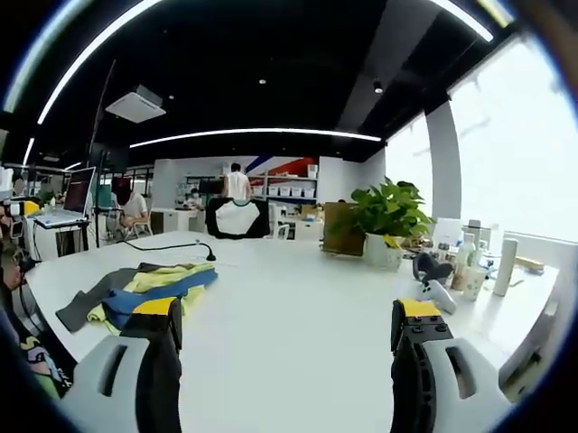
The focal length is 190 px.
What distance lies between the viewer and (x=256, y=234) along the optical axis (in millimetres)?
1272

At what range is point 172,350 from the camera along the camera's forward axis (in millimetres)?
56

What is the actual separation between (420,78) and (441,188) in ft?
5.102

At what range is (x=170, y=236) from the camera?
3.235ft

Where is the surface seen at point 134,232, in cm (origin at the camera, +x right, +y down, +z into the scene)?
(-194.9, 21.3, 183.7)

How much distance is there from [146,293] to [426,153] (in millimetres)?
3449

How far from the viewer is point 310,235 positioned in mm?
3062

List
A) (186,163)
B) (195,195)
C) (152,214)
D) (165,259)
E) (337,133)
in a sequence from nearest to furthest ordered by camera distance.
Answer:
(165,259) → (152,214) → (337,133) → (195,195) → (186,163)

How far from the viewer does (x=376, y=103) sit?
2525 mm

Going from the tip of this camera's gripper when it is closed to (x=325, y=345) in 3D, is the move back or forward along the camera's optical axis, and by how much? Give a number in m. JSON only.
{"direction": "forward", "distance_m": 0.118}

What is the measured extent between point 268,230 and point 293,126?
3524mm

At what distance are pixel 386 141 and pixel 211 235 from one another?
4228mm

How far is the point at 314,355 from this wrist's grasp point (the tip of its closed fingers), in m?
0.181

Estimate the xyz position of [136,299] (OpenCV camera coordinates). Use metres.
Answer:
(-0.292, 0.162, 0.256)

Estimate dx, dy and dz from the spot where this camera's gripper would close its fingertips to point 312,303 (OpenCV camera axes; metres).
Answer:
(0.045, 0.144, 0.269)

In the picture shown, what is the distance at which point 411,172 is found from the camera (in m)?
2.862

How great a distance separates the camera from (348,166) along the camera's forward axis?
5352 mm

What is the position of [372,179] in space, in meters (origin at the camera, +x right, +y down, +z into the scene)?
(2.284, -0.958, 4.688)

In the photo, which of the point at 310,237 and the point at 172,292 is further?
the point at 310,237

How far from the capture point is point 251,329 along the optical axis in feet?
0.927

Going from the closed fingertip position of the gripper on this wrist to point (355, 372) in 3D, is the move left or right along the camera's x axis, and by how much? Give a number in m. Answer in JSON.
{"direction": "right", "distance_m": 0.081}

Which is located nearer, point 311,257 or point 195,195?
point 311,257

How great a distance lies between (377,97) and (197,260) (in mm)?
3211

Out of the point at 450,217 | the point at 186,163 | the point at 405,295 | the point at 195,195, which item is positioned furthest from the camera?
the point at 186,163

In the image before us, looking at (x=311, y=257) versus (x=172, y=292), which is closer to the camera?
(x=172, y=292)

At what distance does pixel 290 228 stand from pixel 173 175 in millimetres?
4762

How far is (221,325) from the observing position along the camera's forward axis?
283 mm
